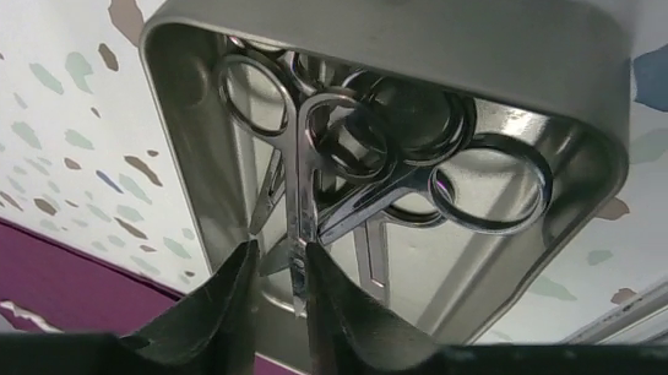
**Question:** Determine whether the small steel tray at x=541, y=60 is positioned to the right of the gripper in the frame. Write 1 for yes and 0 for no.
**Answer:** 1

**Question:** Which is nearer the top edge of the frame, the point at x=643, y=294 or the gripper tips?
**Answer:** the gripper tips

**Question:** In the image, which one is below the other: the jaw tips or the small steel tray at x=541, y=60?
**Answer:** the jaw tips

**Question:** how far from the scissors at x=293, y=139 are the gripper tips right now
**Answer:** 1.6 in

